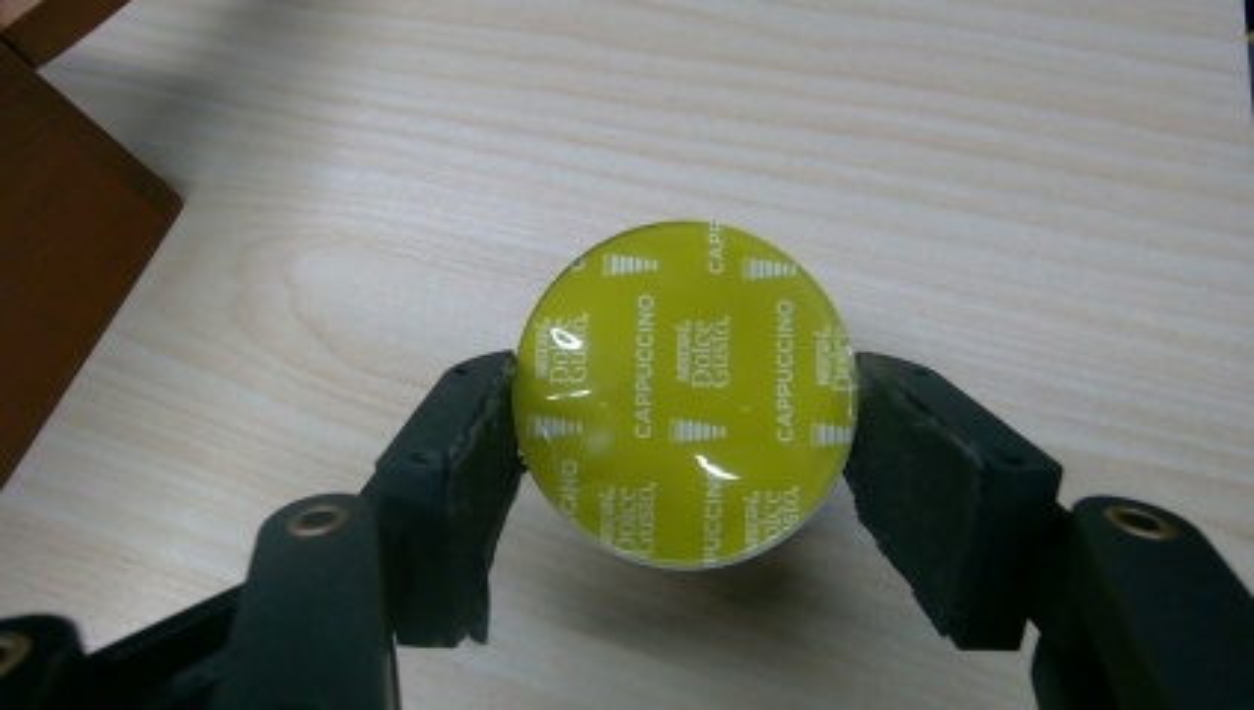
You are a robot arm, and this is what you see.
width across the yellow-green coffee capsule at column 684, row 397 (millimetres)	46
